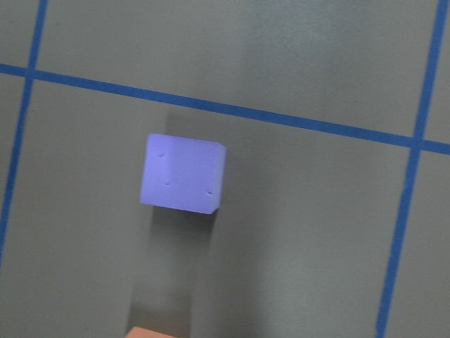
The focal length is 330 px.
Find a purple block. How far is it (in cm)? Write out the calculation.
Position in the image: (183, 168)
Edges: (178, 208), (188, 139)
Size in the image = sqrt((188 - 178)**2 + (208 - 139)**2) = 70 px
True size ~ 5.8 cm
Depth = focal length * true size / size in the image = 330 * 5.8 / 70 = 27.3 cm
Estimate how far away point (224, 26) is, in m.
0.331
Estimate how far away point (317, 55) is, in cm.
32.1
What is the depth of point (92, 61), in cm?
34.5
